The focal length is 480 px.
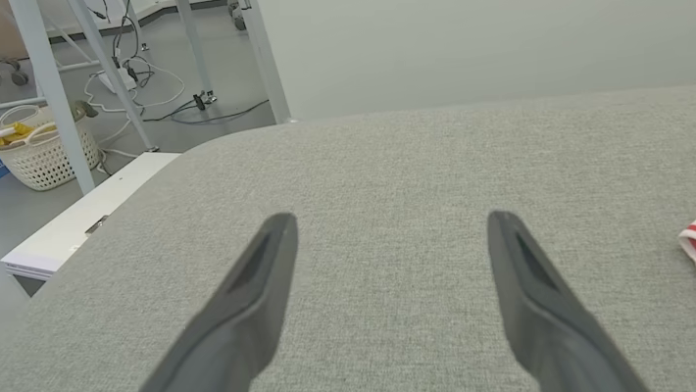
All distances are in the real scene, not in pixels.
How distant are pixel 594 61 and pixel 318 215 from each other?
0.487 m

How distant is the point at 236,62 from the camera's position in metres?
2.044

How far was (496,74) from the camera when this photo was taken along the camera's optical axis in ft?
2.170

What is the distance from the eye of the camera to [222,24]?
8.848 feet

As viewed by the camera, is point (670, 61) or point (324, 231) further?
point (670, 61)

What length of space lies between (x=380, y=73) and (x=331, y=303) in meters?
0.506

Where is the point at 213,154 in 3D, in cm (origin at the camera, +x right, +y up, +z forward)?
(-13.3, 4.2, 48.5)

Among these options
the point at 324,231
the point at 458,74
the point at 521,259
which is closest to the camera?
the point at 521,259

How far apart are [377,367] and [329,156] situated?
21.7 centimetres

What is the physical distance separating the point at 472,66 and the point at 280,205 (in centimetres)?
42.5

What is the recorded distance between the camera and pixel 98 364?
10.77 inches

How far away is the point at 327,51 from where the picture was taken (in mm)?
707

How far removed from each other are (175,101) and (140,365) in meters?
1.669

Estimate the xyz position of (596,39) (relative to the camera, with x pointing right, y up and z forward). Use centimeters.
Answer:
(32.3, 20.4, 59.8)

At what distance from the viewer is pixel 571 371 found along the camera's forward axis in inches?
2.70

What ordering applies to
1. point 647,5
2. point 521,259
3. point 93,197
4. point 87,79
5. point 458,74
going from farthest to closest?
1. point 87,79
2. point 93,197
3. point 458,74
4. point 647,5
5. point 521,259

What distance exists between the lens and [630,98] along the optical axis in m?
0.400

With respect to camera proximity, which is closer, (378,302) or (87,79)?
(378,302)

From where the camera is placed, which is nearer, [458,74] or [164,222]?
[164,222]

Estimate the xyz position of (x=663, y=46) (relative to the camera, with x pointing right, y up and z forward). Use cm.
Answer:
(40.2, 19.1, 58.0)

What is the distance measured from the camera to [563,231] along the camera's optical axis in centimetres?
26.7

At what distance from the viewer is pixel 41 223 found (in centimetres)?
128.5

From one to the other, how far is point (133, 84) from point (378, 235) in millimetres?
2023
